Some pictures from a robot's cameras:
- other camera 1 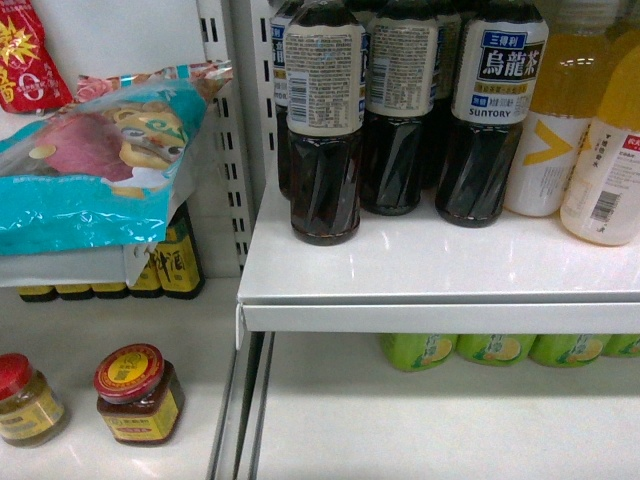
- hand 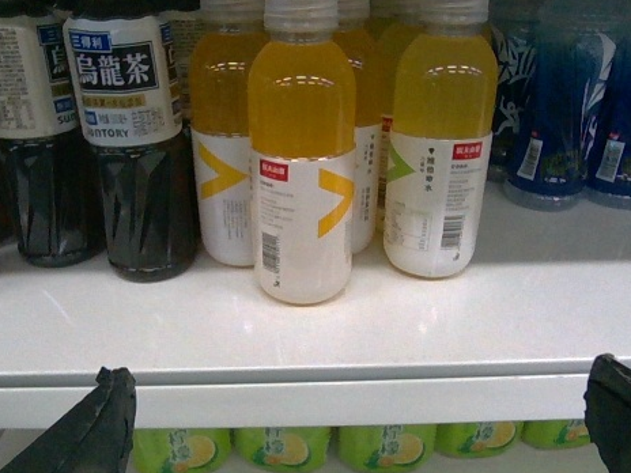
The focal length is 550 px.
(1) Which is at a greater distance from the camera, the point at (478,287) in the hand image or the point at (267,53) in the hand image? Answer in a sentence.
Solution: The point at (478,287) in the hand image is the farther one.
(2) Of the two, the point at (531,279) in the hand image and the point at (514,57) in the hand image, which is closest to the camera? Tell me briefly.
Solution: the point at (531,279) in the hand image
